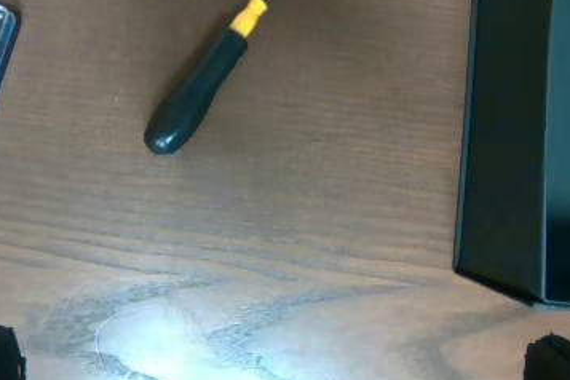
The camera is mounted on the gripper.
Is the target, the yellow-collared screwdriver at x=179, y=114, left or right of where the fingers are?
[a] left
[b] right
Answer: [a] left
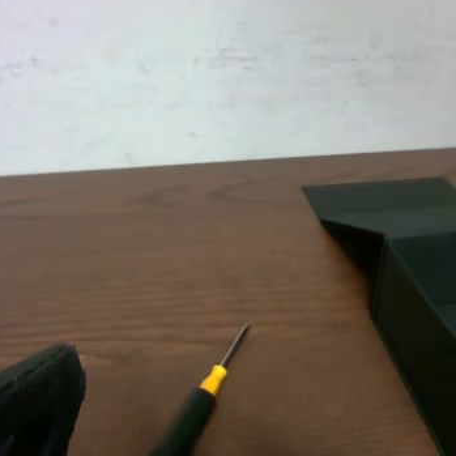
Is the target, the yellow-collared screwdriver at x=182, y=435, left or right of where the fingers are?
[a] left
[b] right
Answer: [a] left
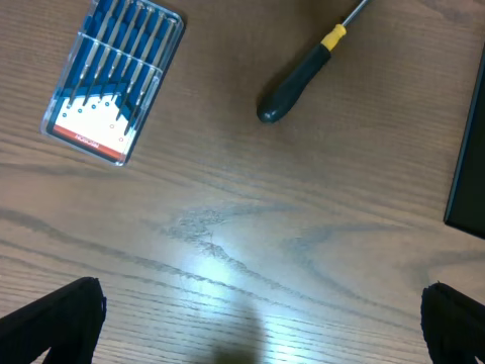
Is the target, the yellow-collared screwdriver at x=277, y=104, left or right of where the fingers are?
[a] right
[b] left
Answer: [a] right
